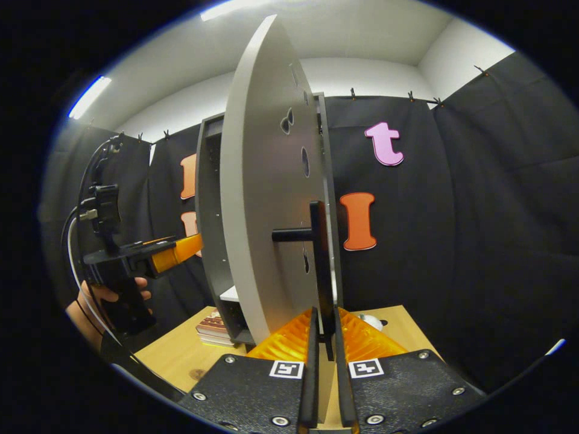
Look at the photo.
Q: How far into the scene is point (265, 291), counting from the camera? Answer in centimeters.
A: Depth: 11.7 cm.
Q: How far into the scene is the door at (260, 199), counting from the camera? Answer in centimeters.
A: Depth: 12.9 cm.
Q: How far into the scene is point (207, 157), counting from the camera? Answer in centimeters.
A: Depth: 58.1 cm.
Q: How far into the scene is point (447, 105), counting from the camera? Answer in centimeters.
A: Depth: 62.4 cm.
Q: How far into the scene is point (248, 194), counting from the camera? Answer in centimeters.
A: Depth: 11.3 cm.
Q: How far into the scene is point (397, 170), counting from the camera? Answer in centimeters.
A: Depth: 76.1 cm.
